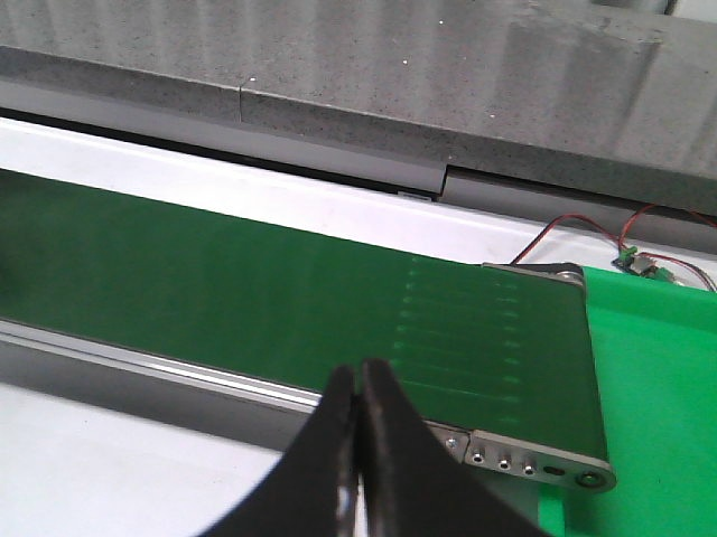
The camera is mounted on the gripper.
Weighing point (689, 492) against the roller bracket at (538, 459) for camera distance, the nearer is the roller bracket at (538, 459).
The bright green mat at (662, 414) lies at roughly 0.413 metres from the camera.
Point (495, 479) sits 0.330 metres from the camera.
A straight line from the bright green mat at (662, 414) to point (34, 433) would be 0.442 metres long.
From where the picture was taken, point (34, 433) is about 0.365 metres away.
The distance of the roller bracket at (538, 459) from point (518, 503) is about 0.042 metres.
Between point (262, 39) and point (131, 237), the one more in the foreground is point (131, 237).
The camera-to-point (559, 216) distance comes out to 0.594 metres.
